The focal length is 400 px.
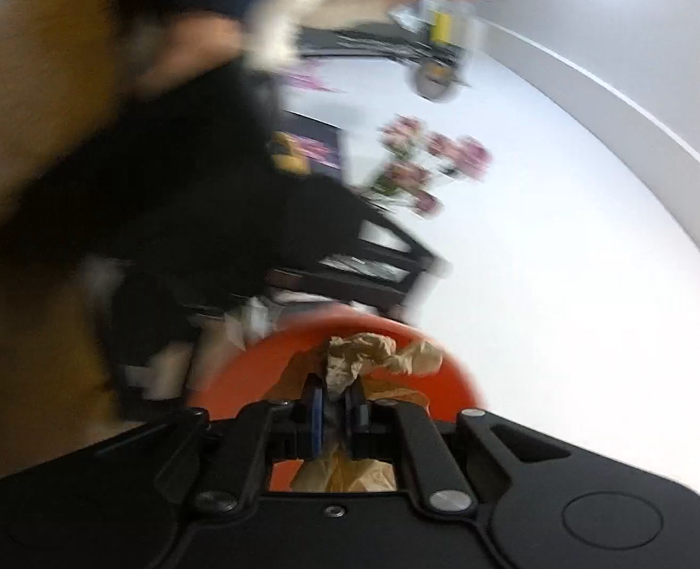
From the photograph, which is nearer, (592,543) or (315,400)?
(592,543)

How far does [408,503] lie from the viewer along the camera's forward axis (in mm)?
58

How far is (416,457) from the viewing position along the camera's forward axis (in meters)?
0.073

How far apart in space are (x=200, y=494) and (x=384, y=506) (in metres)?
0.031

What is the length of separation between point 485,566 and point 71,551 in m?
0.059

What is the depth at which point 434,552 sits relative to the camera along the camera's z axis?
46mm

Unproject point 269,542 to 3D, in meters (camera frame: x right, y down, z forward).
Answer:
(-0.011, 0.037, 0.047)

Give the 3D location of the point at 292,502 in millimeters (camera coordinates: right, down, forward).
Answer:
(-9, 36, 57)

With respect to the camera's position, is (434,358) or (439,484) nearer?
(439,484)

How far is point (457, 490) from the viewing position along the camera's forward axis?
0.061 metres

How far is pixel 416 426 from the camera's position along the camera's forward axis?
8.9 cm

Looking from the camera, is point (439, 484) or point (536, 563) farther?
point (439, 484)

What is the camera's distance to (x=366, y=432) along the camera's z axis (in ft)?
0.331

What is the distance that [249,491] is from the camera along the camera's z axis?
0.059 meters

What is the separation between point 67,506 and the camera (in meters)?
0.045
